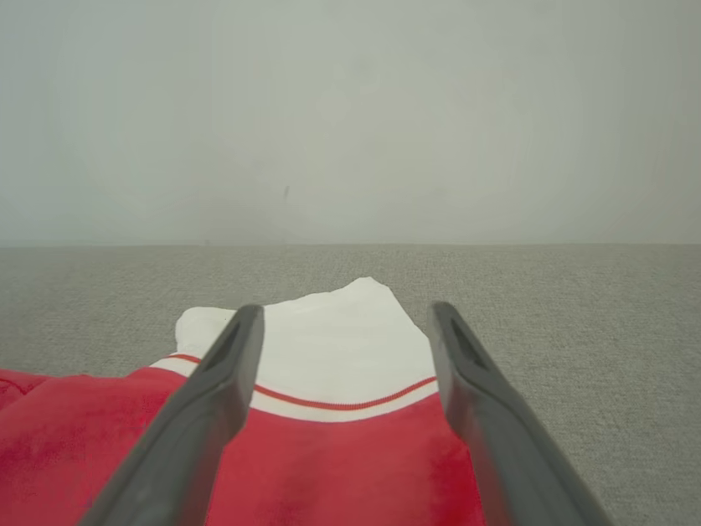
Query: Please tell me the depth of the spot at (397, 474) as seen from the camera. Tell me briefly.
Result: Depth: 14.3 cm.
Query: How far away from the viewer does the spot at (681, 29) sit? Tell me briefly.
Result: Somewhere near 37.3 cm.
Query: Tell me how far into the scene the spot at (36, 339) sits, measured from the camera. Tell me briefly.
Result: Estimated at 24.6 cm.
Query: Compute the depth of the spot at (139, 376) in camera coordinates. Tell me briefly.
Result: The depth is 18.5 cm.
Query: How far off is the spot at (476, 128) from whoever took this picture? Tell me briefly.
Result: It's roughly 44.1 cm from the lens.
